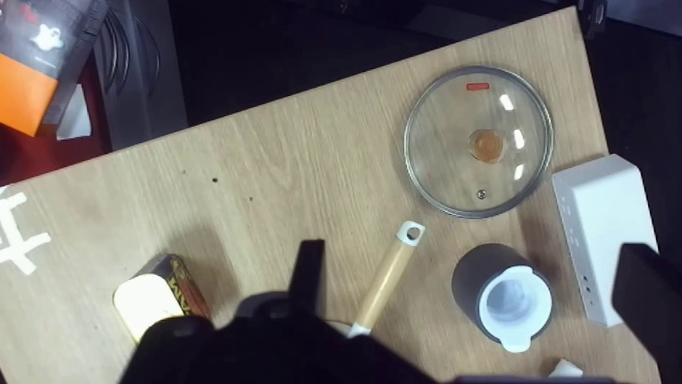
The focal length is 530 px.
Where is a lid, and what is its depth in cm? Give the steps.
Pixel: (479, 123)
Opposite edges: (447, 212), (509, 72)
Size in the image = √((509 - 447)² + (212 - 72)²) = 153 px
Physical size ≈ 17.3 cm
Distance = focal length · physical size / size in the image = 530 · 17.3 / 153 = 59.9 cm
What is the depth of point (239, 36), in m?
1.319
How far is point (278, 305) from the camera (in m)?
0.116
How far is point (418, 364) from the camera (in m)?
0.657
